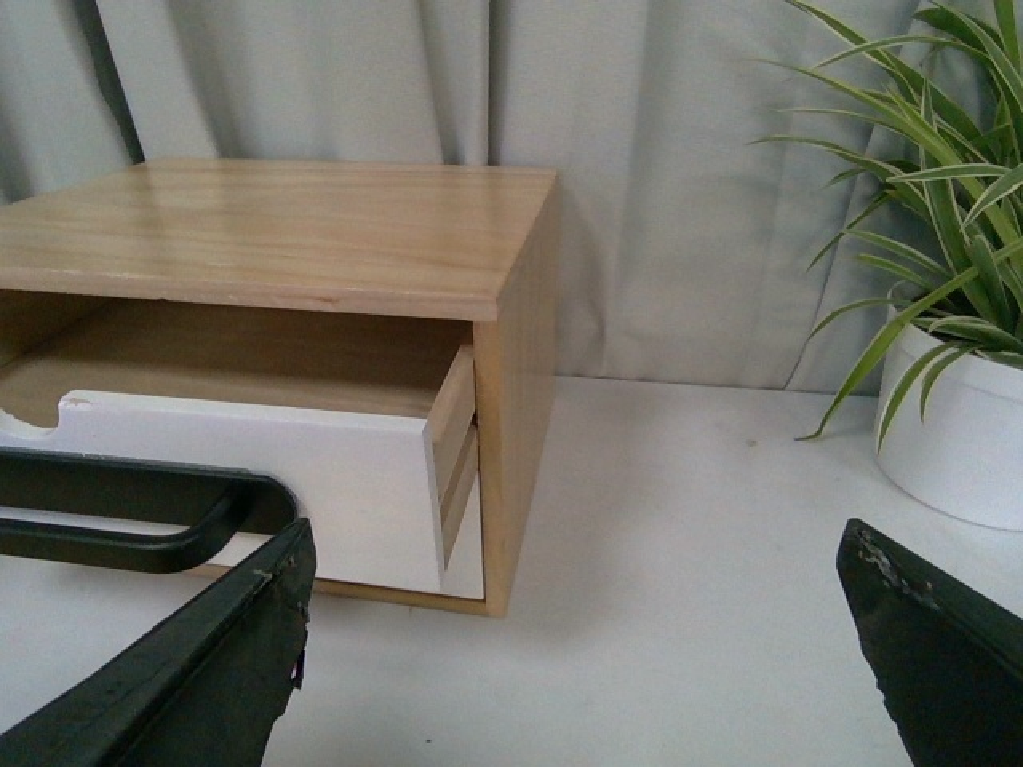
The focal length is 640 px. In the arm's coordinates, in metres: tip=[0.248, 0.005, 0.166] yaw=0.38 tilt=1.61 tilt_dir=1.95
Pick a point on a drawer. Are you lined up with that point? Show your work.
Drawer: pixel (307, 416)
Going straight down, the gripper lands: below the image
Offset right in the image ~ -0.078 m
Offset up in the image ~ 0.110 m
Image right, in the arm's axes = (cos(yaw), sin(yaw)) = (cos(0.38), sin(0.38)) = (0.929, 0.371)
Image up, in the arm's axes = (-sin(yaw), cos(yaw)) = (-0.371, 0.929)
Move = offset right * image right + offset up * image up = -0.078 * (0.929, 0.371) + 0.110 * (-0.371, 0.929) = (-0.113, 0.073) m
Goal = tip + move = (0.248, 0.005) + (-0.113, 0.073) = (0.135, 0.078) m
Distance to move = sqrt((-0.113)**2 + 0.073**2) = 0.135 m
Lined up (within 0.02 m)? 0.135 >= 0.02, so no
